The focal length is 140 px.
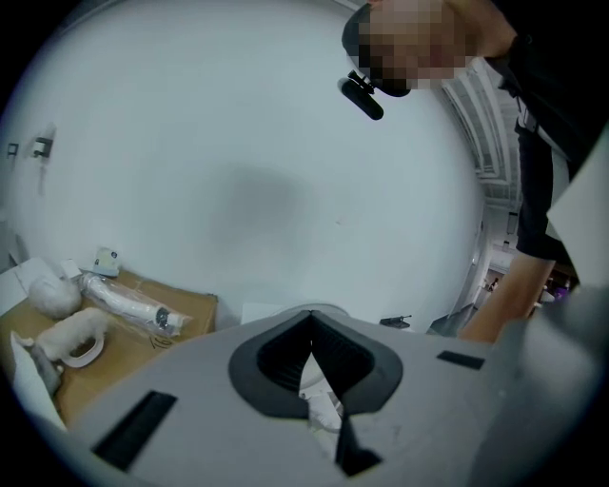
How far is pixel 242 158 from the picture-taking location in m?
0.400

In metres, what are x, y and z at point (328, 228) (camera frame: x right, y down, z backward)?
(0.087, -0.051, -0.554)

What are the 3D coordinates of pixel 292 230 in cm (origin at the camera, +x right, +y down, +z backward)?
(-5.0, -3.9, -50.8)

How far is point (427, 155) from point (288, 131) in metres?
0.927

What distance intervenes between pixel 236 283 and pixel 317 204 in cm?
41.3

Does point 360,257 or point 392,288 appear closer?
point 360,257

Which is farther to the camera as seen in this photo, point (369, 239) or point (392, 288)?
point (392, 288)

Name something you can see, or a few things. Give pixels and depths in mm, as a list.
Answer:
- plain white wall (239, 172): 407 mm

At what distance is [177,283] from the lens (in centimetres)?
39.9

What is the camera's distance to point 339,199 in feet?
1.784

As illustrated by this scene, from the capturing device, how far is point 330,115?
1.501 feet

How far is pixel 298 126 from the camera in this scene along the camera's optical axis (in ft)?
1.419

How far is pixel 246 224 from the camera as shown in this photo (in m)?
0.451

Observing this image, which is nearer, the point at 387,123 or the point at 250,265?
the point at 250,265

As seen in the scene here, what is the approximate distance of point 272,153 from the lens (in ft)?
1.405

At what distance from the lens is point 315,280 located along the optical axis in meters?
0.582

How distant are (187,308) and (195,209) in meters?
0.311

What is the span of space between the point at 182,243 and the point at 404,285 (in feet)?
3.945
